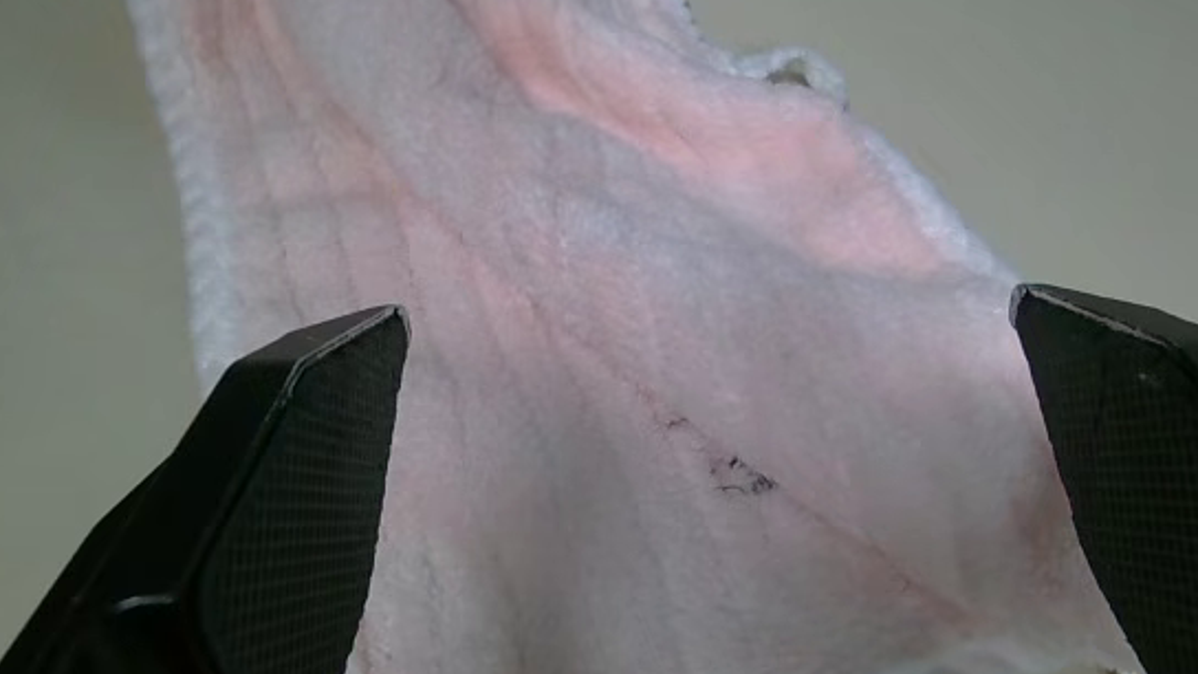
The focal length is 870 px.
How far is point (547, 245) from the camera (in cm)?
18.5
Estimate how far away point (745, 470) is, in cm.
16.7
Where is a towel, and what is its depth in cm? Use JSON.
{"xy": [723, 523], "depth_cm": 16.0}
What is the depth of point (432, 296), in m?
0.184
